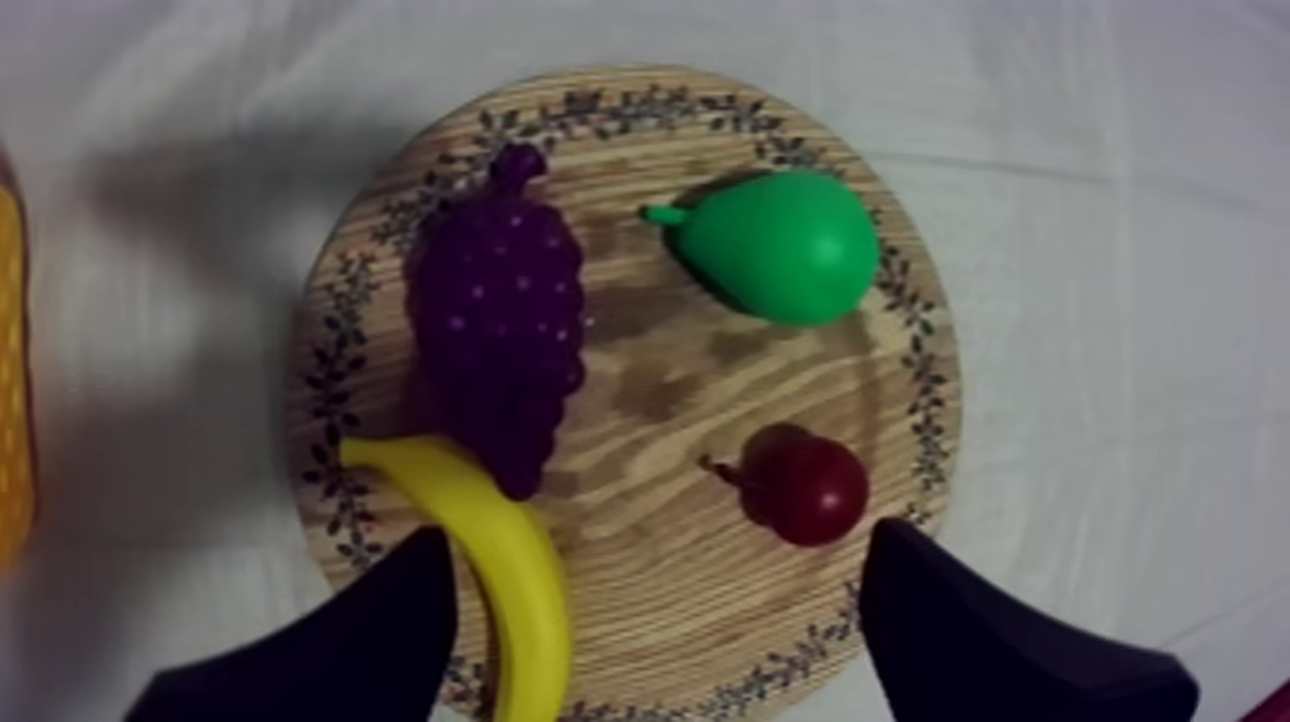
How broad is the pear?
A. 33 mm
B. 78 mm
C. 120 mm
D. 51 mm
B. 78 mm

Tell me how far into the scene the yellow basket sits, measured from the camera.
A. 169 mm
B. 247 mm
B. 247 mm

What's the spatial distance between the pear seen at (776, 237) and the yellow basket seen at (16, 433)?
A. 559 mm
B. 887 mm
C. 1407 mm
D. 352 mm
D. 352 mm

What's the camera depth reading for the pear?
A. 425 mm
B. 294 mm
B. 294 mm

